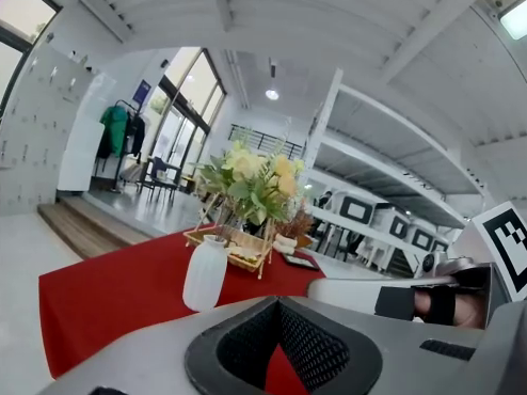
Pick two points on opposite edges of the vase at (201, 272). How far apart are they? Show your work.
Actual span ≈ 5.4 cm
Endpoints: (188, 269), (223, 277)
Span in the image = √((223 − 188)² + (277 − 269)²) = 36 px
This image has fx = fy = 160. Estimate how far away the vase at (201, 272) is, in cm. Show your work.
Depth = focal length × actual span ÷ span in the image = 160 × 5.4 ÷ 36 = 24.0 cm
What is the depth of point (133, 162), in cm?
246.0
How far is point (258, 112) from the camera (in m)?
5.806
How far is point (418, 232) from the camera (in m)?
1.051
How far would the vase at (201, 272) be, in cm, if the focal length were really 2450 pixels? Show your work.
Depth = focal length × actual span ÷ span in the image = 2450 × 5.4 ÷ 36 = 367.5 cm
